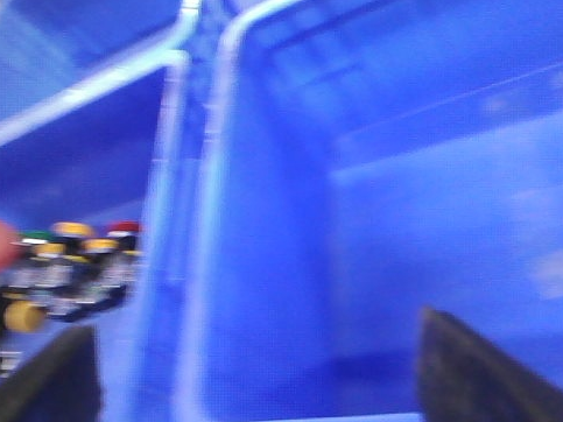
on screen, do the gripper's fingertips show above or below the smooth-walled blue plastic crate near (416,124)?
below
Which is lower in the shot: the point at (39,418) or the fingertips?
the point at (39,418)
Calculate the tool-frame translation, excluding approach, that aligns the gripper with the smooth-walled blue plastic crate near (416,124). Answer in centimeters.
14.5 centimeters to the right, then 3.7 centimeters down
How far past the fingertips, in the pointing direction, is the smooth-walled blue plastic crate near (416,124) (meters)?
0.386 meters
